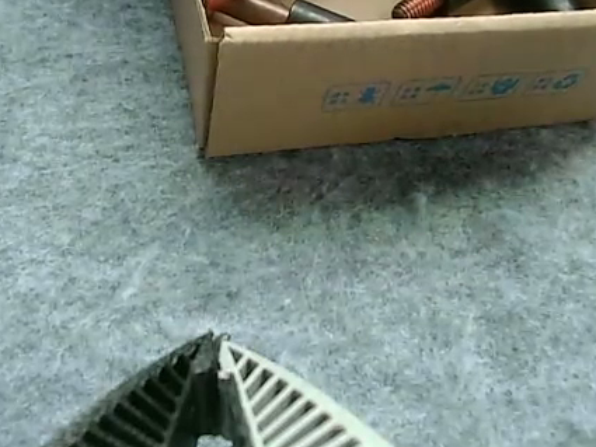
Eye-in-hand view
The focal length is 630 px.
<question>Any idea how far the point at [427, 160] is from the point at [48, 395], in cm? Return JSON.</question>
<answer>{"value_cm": 13.8}</answer>
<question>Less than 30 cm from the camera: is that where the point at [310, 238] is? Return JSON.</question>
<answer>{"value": true}</answer>
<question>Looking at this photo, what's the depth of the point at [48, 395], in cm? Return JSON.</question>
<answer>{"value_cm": 15.8}</answer>
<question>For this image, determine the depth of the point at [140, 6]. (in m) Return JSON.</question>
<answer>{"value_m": 0.227}</answer>
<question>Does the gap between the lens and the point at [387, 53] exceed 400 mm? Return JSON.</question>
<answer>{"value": false}</answer>
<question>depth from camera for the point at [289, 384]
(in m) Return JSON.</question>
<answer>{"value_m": 0.109}</answer>
